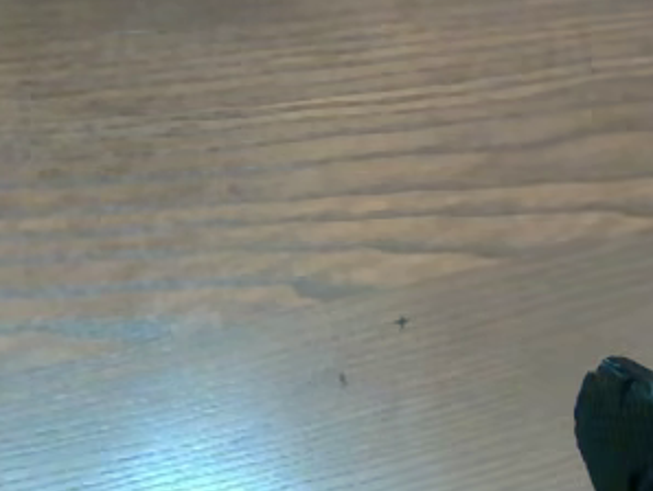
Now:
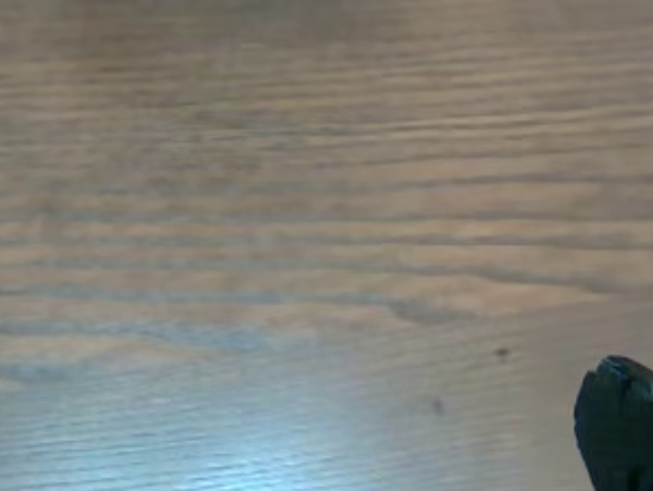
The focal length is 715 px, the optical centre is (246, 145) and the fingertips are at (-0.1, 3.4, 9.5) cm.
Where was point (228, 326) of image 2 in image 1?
[129, 316]
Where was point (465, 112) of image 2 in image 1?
[356, 90]
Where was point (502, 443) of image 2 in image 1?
[406, 409]
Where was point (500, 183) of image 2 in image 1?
[392, 157]
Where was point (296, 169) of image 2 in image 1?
[192, 154]
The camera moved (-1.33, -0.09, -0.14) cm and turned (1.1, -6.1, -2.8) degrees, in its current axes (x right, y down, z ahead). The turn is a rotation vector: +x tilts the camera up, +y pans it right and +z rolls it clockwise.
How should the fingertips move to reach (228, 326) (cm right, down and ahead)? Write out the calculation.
Match in image 1: (129, 316)
Lens distortion: small
With the camera's turn undone = (129, 316) rotated by (-1.1, 6.1, 2.8) degrees = (197, 324)
Shift in x = 197 - 228 = -31 px
Pixels from centre = 197 - 246 = -49 px
Depth = (focal length * move right - pixels from centre * move ahead) / shift = (715 * (-1.33) - (-49) * (-0.14)) / (-31) = (-950.95 - 6.86) / (-31) = -957.81 / (-31) = 30.9 cm
Right of the camera = (x - centre x) * depth / focal length = (228 - 246) * 30.9 / 715 = -0.8 cm
Down from the camera = (y - centre y) * depth / focal length = (326 - 145) * 30.9 / 715 = 7.8 cm
Offset = (right, down, depth) - fingertips = (-0.8, 7.8, 30.9) - (-0.1, 3.4, 9.5) = (-0.7, 4.4, 21.4) cm
Is that point where the fingertips would close? no
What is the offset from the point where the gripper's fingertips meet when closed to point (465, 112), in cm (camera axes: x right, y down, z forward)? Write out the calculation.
Match in image 1: (356, 90)
Lens distortion: small
With the camera's turn undone = (356, 90) rotated by (-1.1, 6.1, 2.8) degrees = (438, 110)
Shift in x = 438 - 465 = -27 px
Pixels from centre = 438 - 246 = 192 px
Depth = (focal length * move right - pixels from centre * move ahead) / shift = (715 * (-1.33) - 192 * (-0.14)) / (-27) = (-950.95 - (-26.88)) / (-27) = -924.07 / (-27) = 34.2 cm
Right of the camera = (x - centre x) * depth / focal length = (465 - 246) * 34.2 / 715 = 10.5 cm
Down from the camera = (y - centre y) * depth / focal length = (112 - 145) * 34.2 / 715 = -1.6 cm
Offset = (right, down, depth) - fingertips = (10.5, -1.6, 34.2) - (-0.1, 3.4, 9.5) = (10.6, -5.0, 24.7) cm
Is that point where the fingertips would close? no
